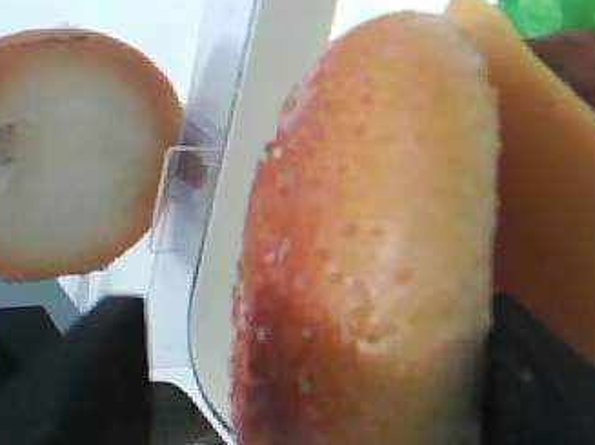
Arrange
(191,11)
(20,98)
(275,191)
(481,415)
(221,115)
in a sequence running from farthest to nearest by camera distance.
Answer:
(191,11), (221,115), (20,98), (275,191), (481,415)

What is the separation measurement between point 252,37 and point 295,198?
155mm

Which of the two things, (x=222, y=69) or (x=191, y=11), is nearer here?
(x=222, y=69)

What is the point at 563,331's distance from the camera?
135 millimetres

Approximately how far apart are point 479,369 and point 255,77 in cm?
18.1

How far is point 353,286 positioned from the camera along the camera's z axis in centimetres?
11.3

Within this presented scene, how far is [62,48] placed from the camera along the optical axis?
0.983 ft

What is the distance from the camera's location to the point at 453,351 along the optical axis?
10.9cm

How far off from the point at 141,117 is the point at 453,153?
222 millimetres

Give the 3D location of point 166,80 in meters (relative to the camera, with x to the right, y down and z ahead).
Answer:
(-0.048, -0.052, 0.325)

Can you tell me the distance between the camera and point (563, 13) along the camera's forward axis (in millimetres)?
178

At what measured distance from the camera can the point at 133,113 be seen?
1.052 feet

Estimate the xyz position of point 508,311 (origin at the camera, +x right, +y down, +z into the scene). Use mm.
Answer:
(26, 11, 111)

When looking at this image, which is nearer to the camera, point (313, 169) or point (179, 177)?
point (313, 169)

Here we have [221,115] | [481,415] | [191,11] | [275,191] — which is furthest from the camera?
[191,11]

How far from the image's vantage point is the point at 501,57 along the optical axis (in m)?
0.150

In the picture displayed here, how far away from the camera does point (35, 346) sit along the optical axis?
490mm

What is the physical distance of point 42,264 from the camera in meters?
0.323

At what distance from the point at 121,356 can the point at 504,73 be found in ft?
0.266

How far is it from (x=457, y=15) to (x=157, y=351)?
0.810 ft

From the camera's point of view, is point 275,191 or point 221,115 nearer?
point 275,191

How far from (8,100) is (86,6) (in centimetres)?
15.2

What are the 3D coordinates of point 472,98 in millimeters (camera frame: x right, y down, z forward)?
(25, -17, 124)
